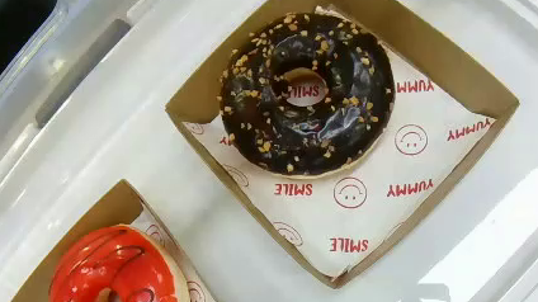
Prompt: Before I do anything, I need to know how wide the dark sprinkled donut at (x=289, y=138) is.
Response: ~3 in

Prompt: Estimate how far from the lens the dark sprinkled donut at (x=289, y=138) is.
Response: ~9 in

